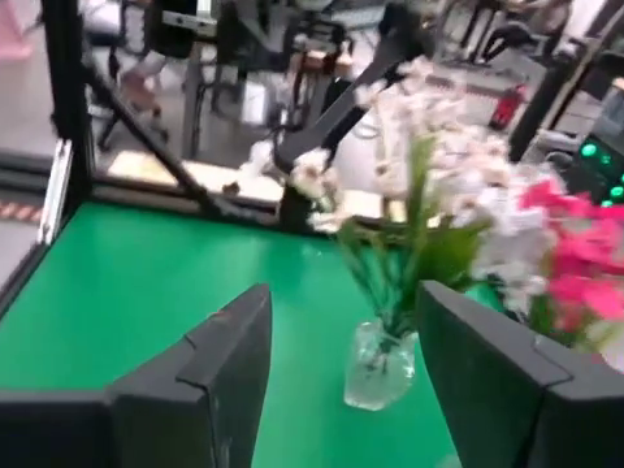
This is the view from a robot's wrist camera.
Q: The spot at pixel (142, 319) or the spot at pixel (174, 442), which one's closer?
A: It looks like the spot at pixel (174, 442) is nearer.
Q: Could you tell me how far apart the spot at pixel (342, 293) and the spot at pixel (142, 319) really are? Roughly is fine.
A: Around 30 centimeters.
Q: How far is the spot at pixel (545, 202) from me, looking through this camera? Roughly is fine.
A: Maybe 35 centimeters.
Q: How much farther from the camera is the spot at pixel (64, 51) than the spot at pixel (436, 196)? Roughly is fine.
A: by 19 centimeters
Q: Camera distance of the spot at pixel (204, 221)? Roughly is fine.
A: Around 73 centimeters.
Q: the depth at the spot at pixel (342, 293)? Roughly is fine.
A: 67 centimeters from the camera.
Q: how far the spot at pixel (545, 202) from the spot at pixel (204, 221)
Roughly is fine.
A: Best guess: 54 centimeters.
